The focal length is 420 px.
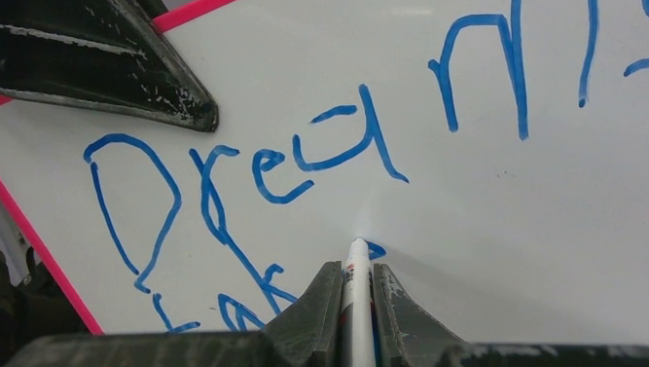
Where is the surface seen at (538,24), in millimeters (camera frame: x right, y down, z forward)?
(77, -57, 148)

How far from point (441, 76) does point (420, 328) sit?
106 mm

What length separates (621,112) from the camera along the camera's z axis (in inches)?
5.90

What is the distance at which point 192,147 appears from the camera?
0.185m

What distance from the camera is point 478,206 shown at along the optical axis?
0.170 m

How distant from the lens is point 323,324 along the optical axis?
0.088 meters

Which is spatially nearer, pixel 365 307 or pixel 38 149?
pixel 365 307

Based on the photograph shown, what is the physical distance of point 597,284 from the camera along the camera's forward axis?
170 mm

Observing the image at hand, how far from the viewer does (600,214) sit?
0.529ft

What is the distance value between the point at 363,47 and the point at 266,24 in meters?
0.038

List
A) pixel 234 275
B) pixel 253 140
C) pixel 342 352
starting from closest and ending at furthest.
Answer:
pixel 342 352, pixel 253 140, pixel 234 275

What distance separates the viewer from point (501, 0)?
14.8 cm

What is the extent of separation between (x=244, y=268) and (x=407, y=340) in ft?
0.434

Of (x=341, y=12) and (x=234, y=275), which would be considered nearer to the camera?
(x=341, y=12)

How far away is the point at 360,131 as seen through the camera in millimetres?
171

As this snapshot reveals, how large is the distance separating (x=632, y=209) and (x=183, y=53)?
191mm

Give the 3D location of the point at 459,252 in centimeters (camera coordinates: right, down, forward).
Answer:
(5.9, 3.0, 17.7)

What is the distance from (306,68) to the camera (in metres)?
0.167

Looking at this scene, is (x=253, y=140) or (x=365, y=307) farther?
(x=253, y=140)

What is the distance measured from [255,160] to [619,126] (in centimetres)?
14.5

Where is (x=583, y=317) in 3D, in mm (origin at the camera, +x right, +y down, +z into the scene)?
(116, 60, 175)

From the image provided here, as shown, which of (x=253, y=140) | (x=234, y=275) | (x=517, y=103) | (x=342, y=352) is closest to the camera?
(x=342, y=352)

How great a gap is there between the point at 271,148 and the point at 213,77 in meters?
0.036
